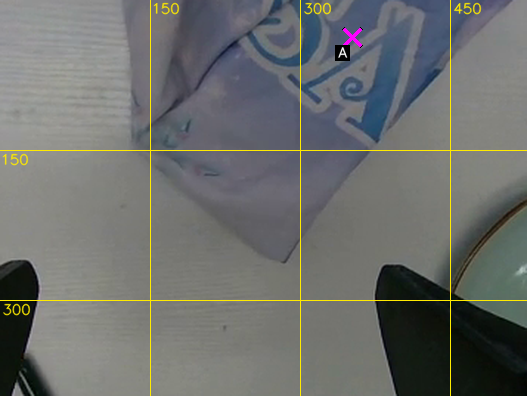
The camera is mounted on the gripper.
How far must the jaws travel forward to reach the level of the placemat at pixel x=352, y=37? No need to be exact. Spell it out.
One hundred ninety-six millimetres.
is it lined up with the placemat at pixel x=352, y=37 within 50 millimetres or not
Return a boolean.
False
